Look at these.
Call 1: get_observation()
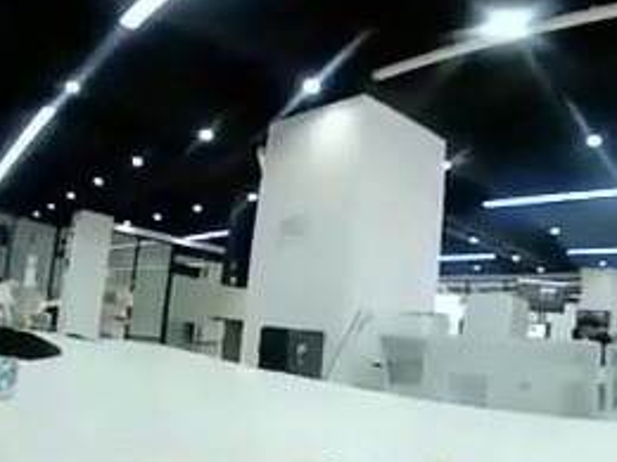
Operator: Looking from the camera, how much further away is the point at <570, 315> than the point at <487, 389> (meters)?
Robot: Depth difference is 3.65 meters.
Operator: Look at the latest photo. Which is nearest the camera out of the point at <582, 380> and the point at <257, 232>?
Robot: I'd say the point at <582, 380>.
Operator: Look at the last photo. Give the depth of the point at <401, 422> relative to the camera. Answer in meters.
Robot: The depth is 0.83 meters.
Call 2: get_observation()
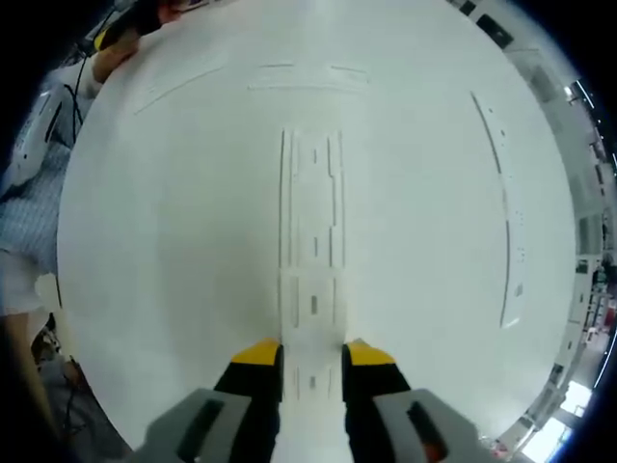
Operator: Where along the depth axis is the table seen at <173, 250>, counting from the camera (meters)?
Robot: The depth is 0.12 meters.
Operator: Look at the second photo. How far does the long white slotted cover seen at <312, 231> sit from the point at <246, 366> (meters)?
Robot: I'd say 0.08 meters.
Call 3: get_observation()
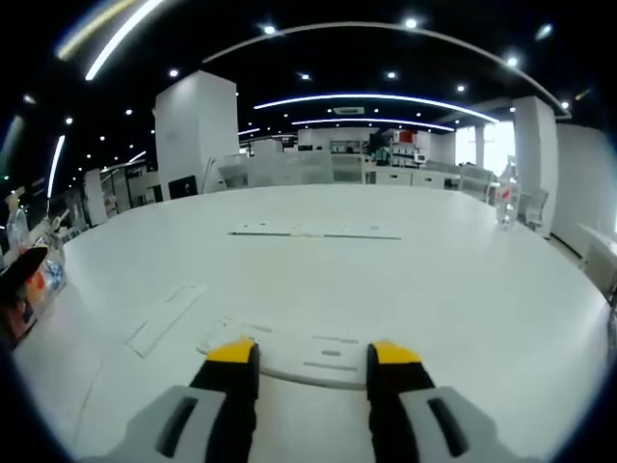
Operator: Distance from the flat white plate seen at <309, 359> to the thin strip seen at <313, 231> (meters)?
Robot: approx 0.24 meters
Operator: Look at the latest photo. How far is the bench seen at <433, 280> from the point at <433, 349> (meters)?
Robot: Approximately 0.10 meters.
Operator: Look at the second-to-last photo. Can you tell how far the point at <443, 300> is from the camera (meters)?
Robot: I'd estimate 0.13 meters.
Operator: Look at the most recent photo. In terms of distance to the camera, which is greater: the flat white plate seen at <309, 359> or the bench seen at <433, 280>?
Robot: The bench lies farther out.
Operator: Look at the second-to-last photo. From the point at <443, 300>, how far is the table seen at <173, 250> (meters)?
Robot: Estimated: 0.20 meters.
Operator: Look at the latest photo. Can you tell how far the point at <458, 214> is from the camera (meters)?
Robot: Its depth is about 0.41 meters.
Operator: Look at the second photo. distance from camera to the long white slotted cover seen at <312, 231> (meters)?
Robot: About 0.12 meters.
